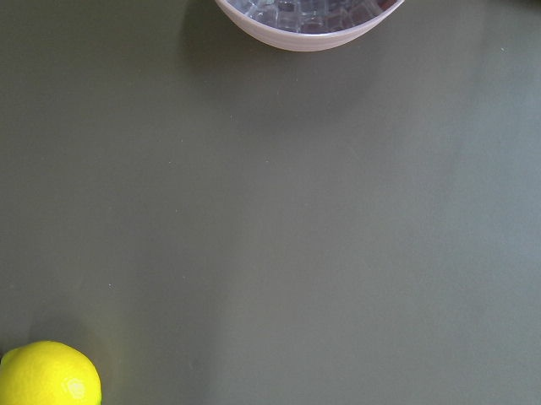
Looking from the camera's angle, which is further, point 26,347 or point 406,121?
point 406,121

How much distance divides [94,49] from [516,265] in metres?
0.469

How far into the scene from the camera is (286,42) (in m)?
0.323

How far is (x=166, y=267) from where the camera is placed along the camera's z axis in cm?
37.7

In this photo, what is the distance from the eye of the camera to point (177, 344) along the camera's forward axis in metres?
0.373

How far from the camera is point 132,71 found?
387 mm

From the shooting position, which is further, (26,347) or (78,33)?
(78,33)

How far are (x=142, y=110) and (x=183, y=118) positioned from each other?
41mm

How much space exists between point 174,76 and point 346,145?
183mm

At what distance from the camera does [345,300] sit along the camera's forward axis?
0.378 meters

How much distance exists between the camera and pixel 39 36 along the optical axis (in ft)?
1.271

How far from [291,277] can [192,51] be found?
0.800 ft

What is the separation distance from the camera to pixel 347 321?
37.7cm

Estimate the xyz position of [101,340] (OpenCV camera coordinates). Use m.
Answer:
(-0.162, 0.133, 0.372)

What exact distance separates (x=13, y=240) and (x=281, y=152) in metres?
0.272

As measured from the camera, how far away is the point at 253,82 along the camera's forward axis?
1.275 feet

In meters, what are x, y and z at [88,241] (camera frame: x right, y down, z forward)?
(-0.177, 0.039, 0.377)

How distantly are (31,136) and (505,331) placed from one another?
0.500m

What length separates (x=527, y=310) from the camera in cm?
38.1

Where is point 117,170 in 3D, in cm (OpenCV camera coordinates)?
(-15.0, -3.1, 38.1)
